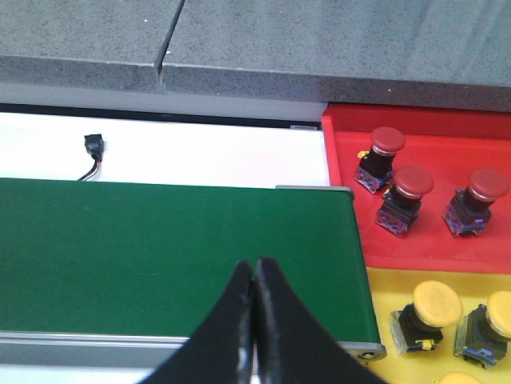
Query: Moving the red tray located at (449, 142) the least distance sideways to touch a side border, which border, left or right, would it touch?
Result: right
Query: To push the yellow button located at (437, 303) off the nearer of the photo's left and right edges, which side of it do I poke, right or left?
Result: left
